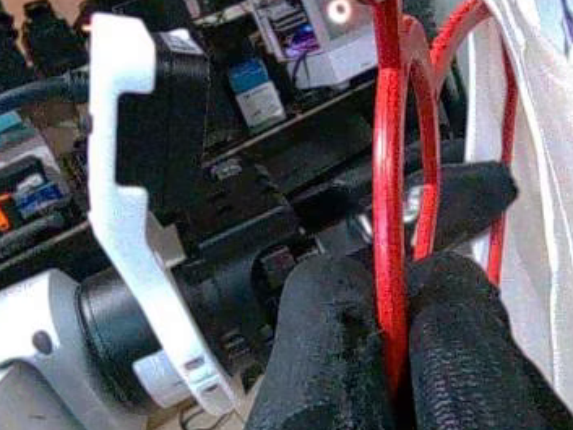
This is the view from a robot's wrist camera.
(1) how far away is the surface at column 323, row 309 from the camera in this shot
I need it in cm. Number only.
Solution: 7.6
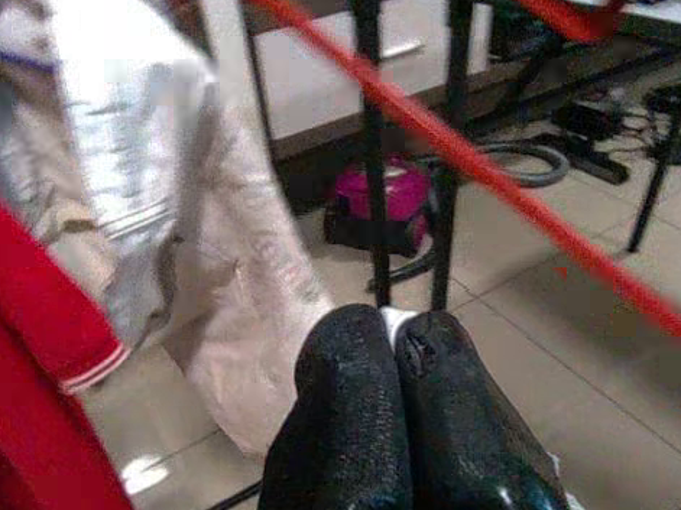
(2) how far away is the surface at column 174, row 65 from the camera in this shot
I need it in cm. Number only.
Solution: 35.0
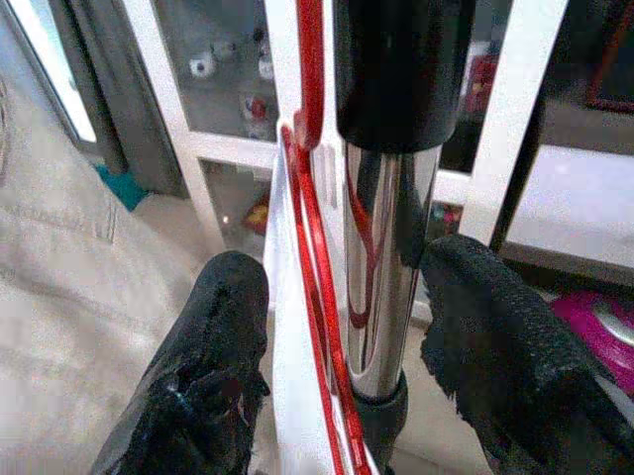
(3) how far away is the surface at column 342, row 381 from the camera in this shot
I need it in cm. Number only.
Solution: 13.8
